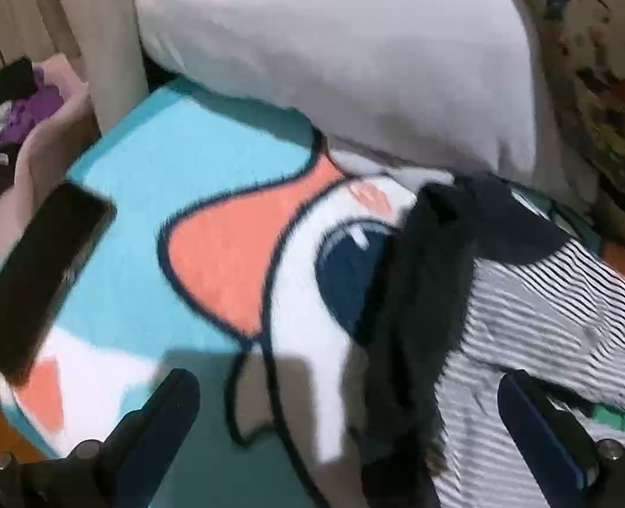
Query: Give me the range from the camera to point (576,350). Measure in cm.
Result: around 18.5 cm
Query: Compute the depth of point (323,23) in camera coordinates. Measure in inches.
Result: around 7.5 in
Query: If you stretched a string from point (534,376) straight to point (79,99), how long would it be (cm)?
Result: around 78.5 cm
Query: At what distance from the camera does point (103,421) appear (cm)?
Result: around 18.2 cm
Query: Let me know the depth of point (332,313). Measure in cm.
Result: around 22.5 cm
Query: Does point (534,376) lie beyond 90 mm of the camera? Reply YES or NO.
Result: YES
